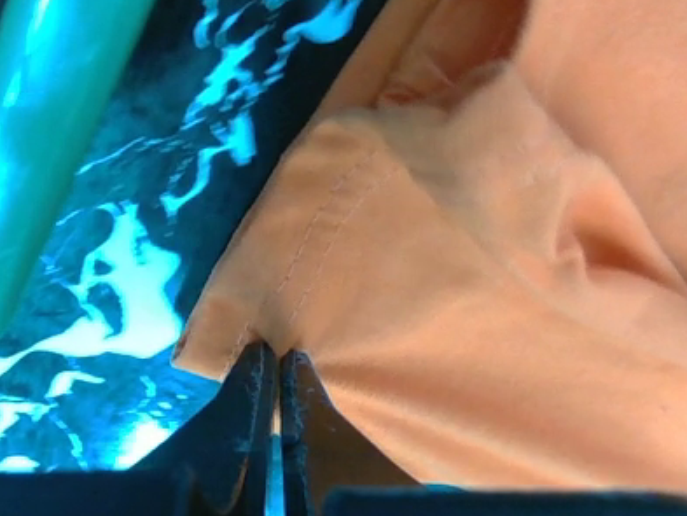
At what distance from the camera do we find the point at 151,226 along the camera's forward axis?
141mm

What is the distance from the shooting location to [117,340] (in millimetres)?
154

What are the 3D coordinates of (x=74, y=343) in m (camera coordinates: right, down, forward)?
(-0.062, 0.020, 0.153)

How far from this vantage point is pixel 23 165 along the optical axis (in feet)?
0.221

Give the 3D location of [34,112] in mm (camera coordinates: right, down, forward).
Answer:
(-30, -14, 65)

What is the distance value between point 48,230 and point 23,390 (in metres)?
0.101

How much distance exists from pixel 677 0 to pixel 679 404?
0.306 ft

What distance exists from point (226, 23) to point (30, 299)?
74 mm

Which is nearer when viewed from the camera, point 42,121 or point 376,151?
point 42,121

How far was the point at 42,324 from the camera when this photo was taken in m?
0.149

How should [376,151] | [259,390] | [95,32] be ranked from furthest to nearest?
[376,151]
[259,390]
[95,32]

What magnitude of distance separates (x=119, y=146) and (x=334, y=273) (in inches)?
1.99

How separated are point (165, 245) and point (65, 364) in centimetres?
4.1

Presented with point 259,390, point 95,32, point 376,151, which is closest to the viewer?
point 95,32

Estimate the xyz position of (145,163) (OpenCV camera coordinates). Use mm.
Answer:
(-40, -19, 135)

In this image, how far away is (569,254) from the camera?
0.472 feet

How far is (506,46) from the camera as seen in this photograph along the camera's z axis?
0.130 meters

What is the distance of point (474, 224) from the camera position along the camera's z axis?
13.9cm

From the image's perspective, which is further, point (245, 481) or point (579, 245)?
point (579, 245)

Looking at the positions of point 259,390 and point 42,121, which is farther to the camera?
point 259,390

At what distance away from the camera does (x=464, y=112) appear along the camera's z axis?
0.129 m

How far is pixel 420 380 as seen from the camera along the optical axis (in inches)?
6.15

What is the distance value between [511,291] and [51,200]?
0.103m
